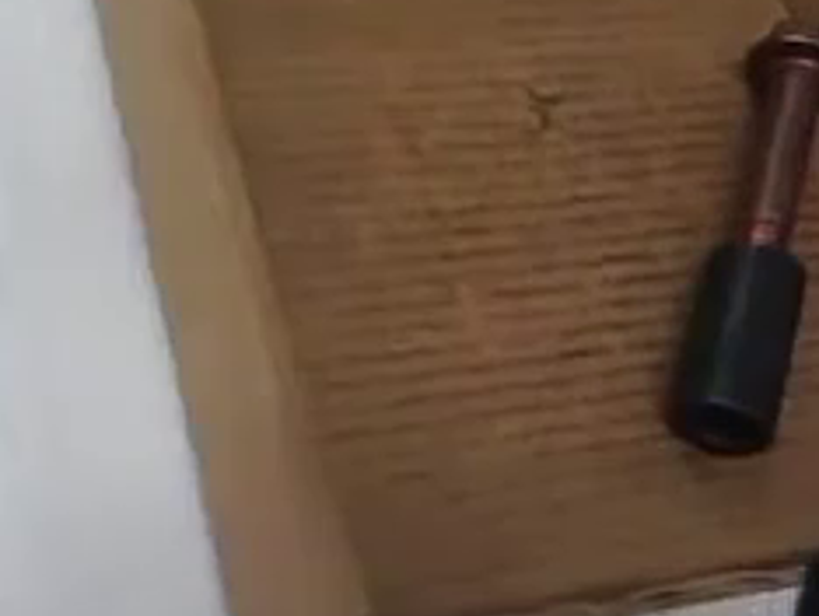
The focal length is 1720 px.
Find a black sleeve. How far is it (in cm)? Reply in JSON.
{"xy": [747, 267], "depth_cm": 29.9}
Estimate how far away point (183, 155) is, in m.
0.256
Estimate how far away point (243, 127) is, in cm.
29.4
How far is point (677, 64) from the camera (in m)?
0.334
